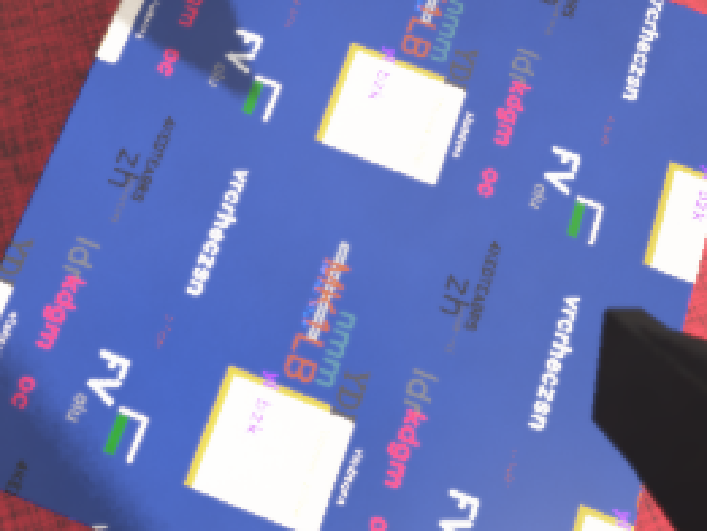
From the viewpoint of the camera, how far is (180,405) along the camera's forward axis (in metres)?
0.160

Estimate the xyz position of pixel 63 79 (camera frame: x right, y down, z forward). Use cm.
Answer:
(-10.2, -6.5, 21.0)

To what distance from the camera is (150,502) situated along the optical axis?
158 mm

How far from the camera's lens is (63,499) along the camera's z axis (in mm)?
154

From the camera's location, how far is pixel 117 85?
0.526 feet

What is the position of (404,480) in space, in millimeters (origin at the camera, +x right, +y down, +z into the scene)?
(10, 49, 168)

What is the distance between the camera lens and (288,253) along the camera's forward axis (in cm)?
16.6

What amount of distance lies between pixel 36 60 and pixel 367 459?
0.167 meters

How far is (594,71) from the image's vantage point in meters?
0.182

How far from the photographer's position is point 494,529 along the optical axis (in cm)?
17.1

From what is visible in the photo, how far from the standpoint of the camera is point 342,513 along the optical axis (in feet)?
0.543

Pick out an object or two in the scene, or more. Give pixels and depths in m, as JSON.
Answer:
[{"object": "box", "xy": [353, 272], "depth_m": 0.169}]
